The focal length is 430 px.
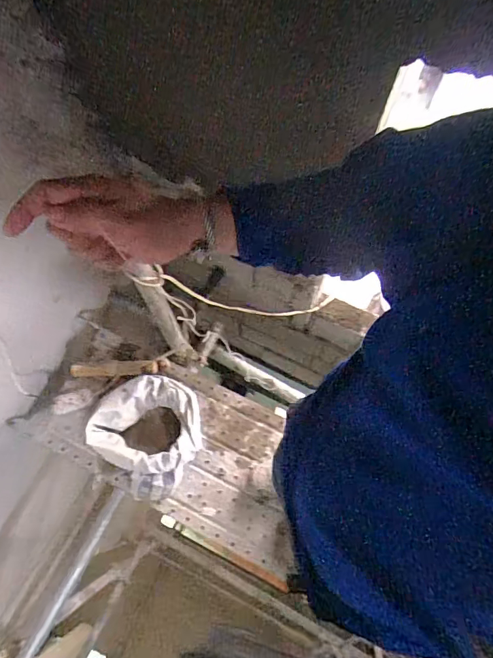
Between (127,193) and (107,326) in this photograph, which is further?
(107,326)

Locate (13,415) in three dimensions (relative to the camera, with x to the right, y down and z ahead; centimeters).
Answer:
(-76.0, 28.0, 140.9)

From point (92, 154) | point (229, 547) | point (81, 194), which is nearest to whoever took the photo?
point (81, 194)

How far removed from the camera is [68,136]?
41.38 inches

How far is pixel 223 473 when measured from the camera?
1.337 metres

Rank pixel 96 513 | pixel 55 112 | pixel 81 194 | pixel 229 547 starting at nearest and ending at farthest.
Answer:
pixel 81 194 → pixel 55 112 → pixel 229 547 → pixel 96 513

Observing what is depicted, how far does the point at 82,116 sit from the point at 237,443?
99.5 centimetres

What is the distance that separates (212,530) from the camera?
4.194 ft

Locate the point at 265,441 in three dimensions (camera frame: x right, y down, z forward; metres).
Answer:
(0.061, 0.353, 1.359)

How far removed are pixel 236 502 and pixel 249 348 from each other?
37.19 inches

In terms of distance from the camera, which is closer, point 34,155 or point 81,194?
point 81,194

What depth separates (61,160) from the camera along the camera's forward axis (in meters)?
1.088

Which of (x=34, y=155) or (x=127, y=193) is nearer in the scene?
(x=127, y=193)

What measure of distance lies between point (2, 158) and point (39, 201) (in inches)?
32.25

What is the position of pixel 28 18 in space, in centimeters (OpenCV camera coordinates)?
(-40.8, -58.1, 80.9)

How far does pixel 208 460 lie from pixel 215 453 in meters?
0.029

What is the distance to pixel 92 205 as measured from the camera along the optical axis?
338 mm

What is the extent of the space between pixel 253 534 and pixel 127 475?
1.340 feet

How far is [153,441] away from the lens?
1.321 m

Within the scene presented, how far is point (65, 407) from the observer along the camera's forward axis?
1.400 m

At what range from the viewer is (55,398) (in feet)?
4.636

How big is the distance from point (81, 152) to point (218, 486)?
1014 mm

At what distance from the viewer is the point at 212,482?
1.328 meters
